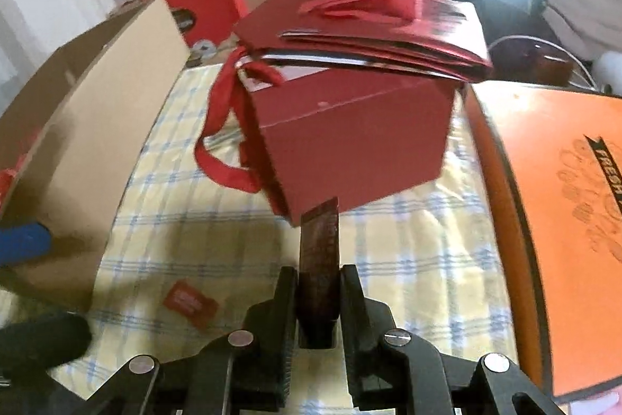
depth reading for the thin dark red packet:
12 centimetres
